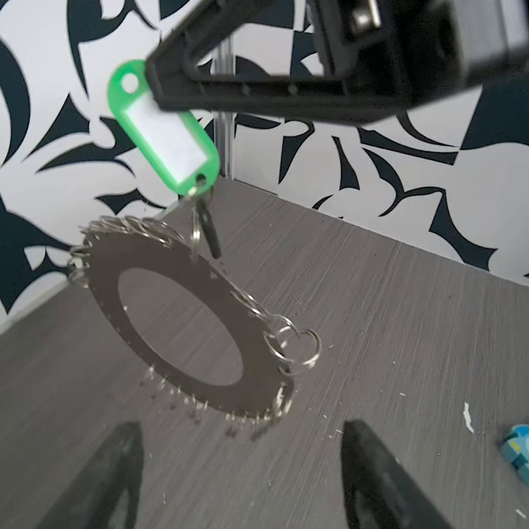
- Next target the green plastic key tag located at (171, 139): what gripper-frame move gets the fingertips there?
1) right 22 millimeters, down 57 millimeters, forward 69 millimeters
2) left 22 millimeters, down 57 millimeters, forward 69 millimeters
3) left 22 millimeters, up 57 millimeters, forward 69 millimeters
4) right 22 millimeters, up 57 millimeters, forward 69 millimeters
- 3)
